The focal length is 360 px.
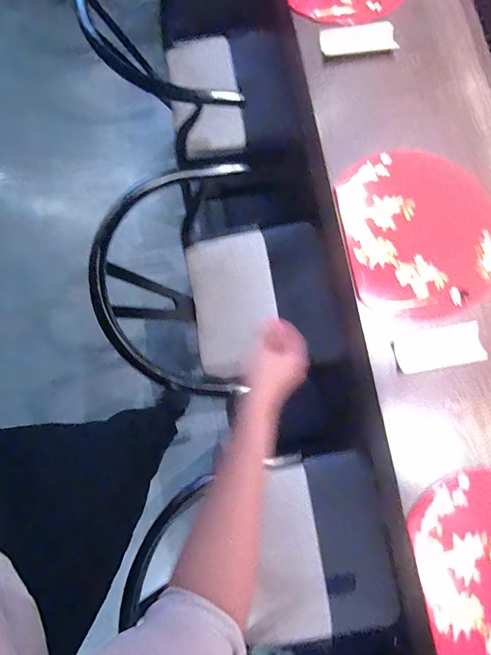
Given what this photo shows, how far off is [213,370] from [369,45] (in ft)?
2.749

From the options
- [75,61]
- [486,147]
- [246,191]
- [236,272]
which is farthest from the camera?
[75,61]

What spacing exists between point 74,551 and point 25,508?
0.104 meters

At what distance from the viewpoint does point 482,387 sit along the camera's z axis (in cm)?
66.2

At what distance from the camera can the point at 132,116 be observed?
5.278ft

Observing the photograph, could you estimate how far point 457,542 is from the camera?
609 millimetres

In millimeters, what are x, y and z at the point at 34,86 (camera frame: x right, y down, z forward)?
(-970, -1107, 1667)

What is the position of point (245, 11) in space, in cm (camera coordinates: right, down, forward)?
(-0.1, -114.4, 131.6)

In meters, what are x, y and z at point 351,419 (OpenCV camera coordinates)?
(0.272, 0.236, 0.928)

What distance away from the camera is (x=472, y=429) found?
25.63 inches

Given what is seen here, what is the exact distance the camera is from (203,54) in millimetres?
1121

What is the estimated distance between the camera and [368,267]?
708 millimetres

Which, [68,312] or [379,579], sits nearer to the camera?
[379,579]

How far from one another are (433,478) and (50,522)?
647mm

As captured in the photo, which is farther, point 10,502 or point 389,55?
point 389,55

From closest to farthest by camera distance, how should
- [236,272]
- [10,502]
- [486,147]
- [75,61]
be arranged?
[10,502]
[486,147]
[236,272]
[75,61]

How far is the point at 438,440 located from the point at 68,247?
1.738m

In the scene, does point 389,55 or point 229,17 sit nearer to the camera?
point 389,55

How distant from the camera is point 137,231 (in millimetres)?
1391

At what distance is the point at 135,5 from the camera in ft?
5.286

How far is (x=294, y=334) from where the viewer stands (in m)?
0.530

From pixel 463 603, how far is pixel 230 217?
124.2cm

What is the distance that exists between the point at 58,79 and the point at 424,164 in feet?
5.620
